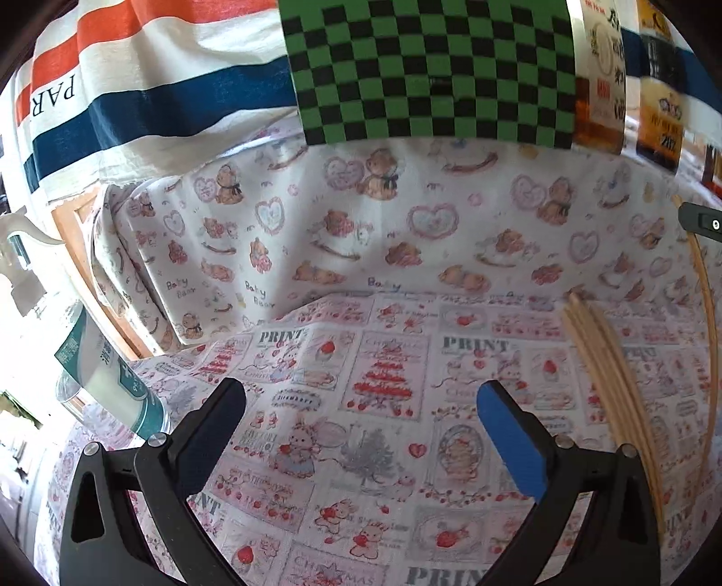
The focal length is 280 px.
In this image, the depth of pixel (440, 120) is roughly 129 millimetres.
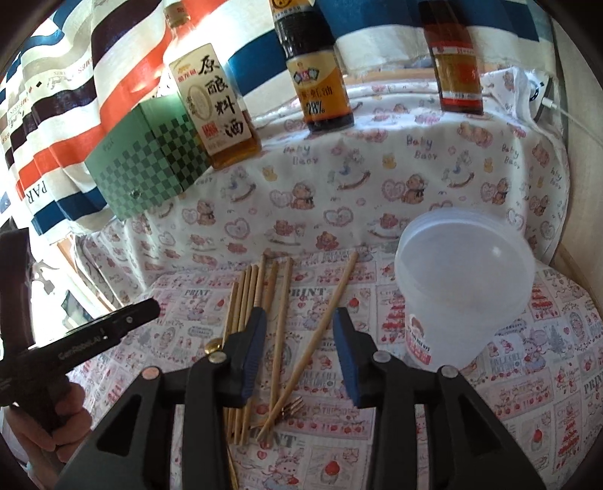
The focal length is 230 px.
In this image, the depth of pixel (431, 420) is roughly 56 millimetres.
